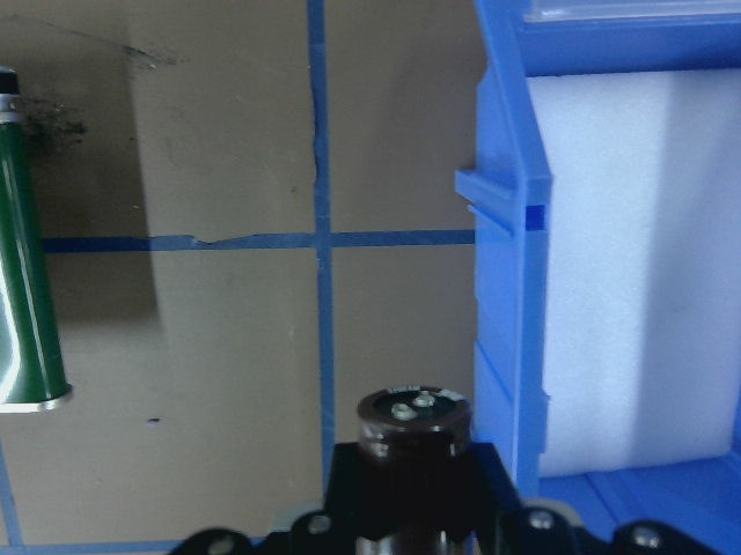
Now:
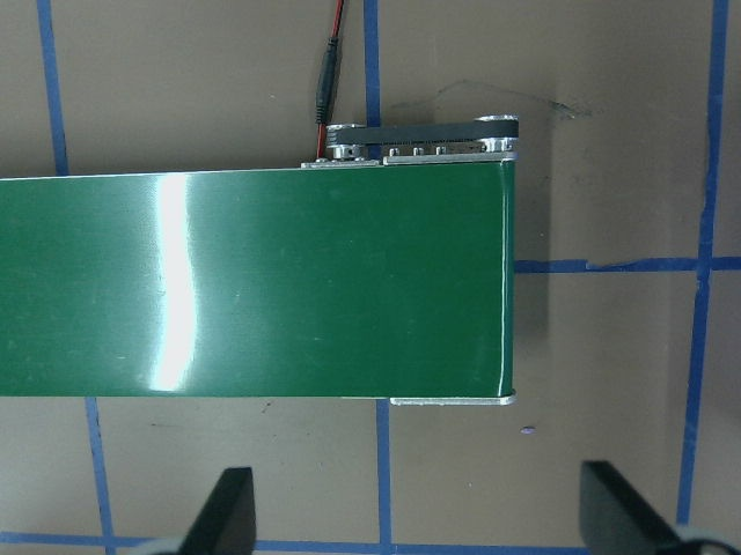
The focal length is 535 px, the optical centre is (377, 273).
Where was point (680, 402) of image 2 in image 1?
[314, 389]
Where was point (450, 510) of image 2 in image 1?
[82, 508]
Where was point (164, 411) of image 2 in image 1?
out of view
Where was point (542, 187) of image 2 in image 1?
[128, 150]
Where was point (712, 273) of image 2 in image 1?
[332, 250]
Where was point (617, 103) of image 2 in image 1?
[203, 51]
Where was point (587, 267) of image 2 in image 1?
[194, 244]
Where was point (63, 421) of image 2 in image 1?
out of view
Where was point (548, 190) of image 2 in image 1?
[135, 153]
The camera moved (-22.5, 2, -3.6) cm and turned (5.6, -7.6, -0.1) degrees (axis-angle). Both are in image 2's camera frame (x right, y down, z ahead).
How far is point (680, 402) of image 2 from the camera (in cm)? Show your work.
In image 1: (314, 389)
Lens distortion: small
With the camera's turn undone = (314, 389) rotated by (-5.6, 7.6, 0.1) degrees = (384, 444)
Shift in x = 384 - 680 = -296 px
Pixels from centre = 384 - 377 = 7 px
Depth = (focal length * move right - pixels from centre * move ahead) / shift = (535 * (-22.5) - 7 * (-3.6)) / (-296) = (-12037.5 - (-25.2)) / (-296) = -12012.3 / (-296) = 40.6 cm
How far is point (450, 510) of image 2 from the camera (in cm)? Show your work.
In image 1: (82, 508)
Lens distortion: small
With the camera's turn undone = (82, 508) rotated by (-5.6, 7.6, 0.1) degrees = (157, 556)
Shift in x = 157 - 450 = -293 px
Pixels from centre = 157 - 377 = -220 px
Depth = (focal length * move right - pixels from centre * move ahead) / shift = (535 * (-22.5) - (-220) * (-3.6)) / (-293) = (-12037.5 - 792) / (-293) = -12829.5 / (-293) = 43.8 cm
